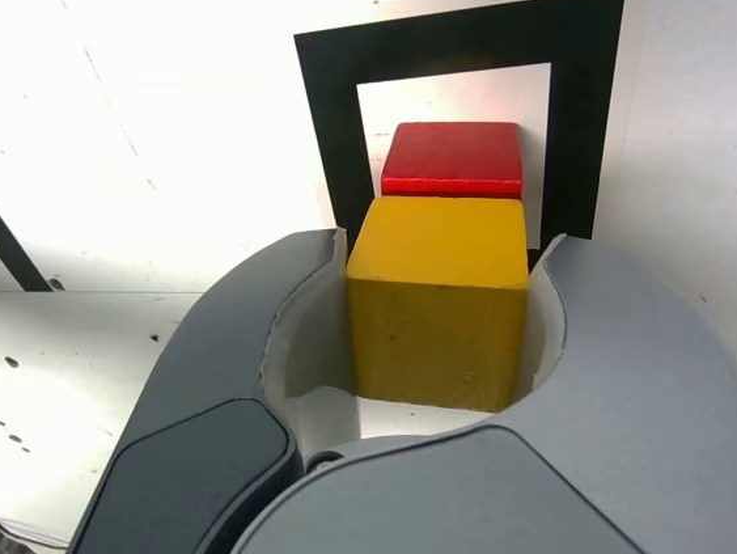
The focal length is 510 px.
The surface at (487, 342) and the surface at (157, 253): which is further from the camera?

surface at (157, 253)

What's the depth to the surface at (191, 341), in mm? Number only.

85

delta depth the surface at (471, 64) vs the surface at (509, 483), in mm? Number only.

105

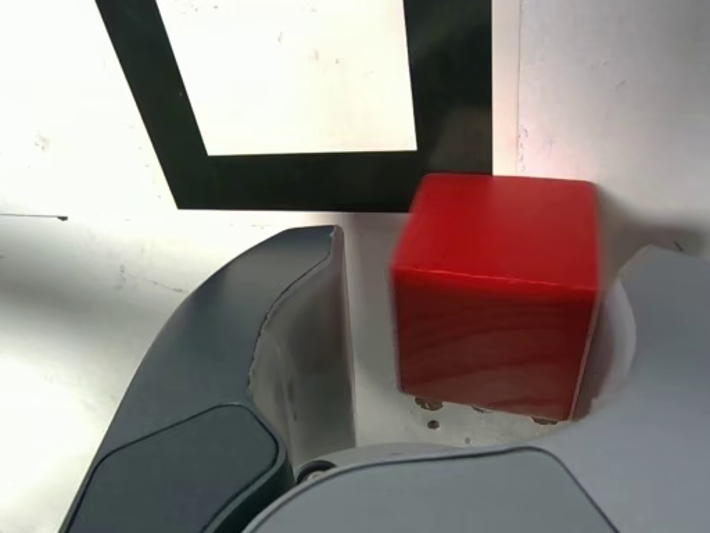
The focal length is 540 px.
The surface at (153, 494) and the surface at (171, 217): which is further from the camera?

surface at (171, 217)

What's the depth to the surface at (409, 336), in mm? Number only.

117

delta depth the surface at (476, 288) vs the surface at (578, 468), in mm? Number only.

46

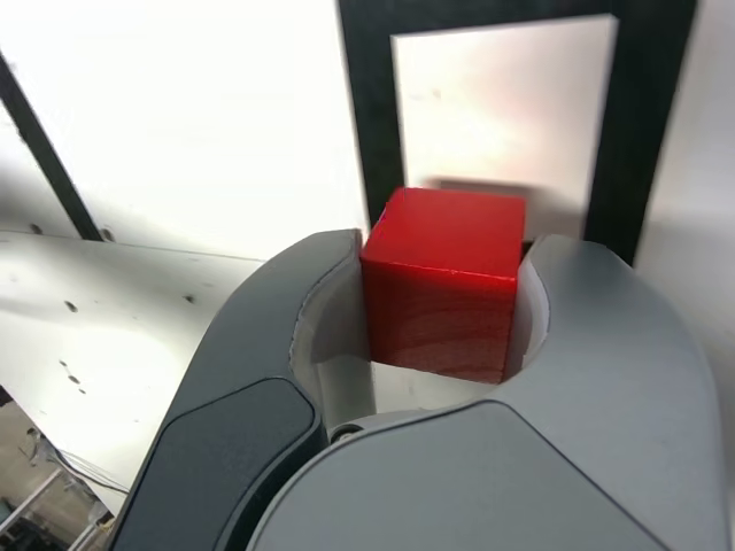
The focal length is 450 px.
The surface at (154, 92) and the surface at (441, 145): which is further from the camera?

surface at (154, 92)

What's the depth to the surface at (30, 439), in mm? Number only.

2959

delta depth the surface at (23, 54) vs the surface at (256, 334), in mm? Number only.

115

